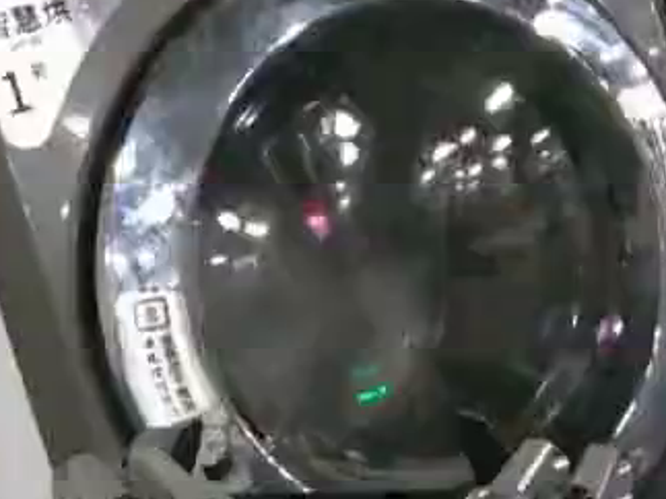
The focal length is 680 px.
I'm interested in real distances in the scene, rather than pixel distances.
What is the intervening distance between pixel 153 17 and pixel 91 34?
1.82 inches

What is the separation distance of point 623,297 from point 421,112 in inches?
9.45

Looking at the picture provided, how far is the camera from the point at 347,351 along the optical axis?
569mm

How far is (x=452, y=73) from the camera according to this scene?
582 mm

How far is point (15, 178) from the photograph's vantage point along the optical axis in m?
0.47

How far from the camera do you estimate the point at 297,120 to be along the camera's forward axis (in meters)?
0.56

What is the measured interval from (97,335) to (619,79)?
47.4cm

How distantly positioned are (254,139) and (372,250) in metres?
0.14

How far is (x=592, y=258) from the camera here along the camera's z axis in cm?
61.7

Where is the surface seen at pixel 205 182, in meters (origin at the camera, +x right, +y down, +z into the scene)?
(-0.097, -0.050, 0.511)

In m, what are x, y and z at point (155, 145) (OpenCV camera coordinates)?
(-0.129, -0.075, 0.489)

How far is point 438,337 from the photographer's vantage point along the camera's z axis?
588 mm

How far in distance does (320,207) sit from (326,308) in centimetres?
8.4

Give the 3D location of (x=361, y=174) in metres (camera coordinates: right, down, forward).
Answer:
(0.024, -0.063, 0.579)

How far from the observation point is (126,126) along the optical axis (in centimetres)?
48.3

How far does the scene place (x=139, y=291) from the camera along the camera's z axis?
0.48 meters

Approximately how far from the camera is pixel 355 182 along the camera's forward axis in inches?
22.75

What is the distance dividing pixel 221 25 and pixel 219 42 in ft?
0.04
